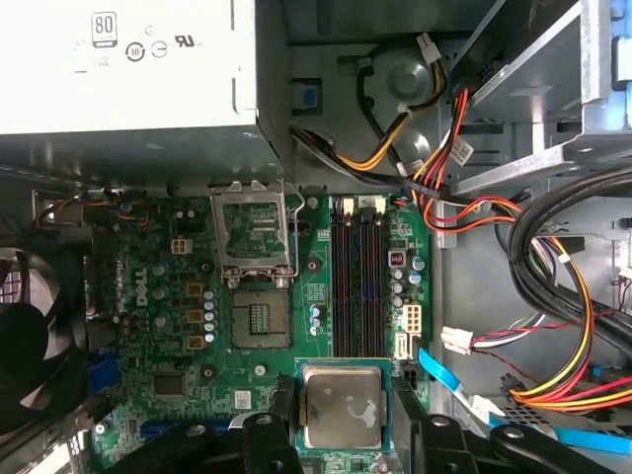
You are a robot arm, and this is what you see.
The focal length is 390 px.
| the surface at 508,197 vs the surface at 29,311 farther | the surface at 508,197 |
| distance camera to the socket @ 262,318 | 27.3 centimetres |
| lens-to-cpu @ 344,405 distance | 14.9 centimetres |
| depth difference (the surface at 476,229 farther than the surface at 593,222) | 5.9 centimetres |
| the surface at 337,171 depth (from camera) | 28.0 centimetres |
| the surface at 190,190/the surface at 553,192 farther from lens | the surface at 190,190 |
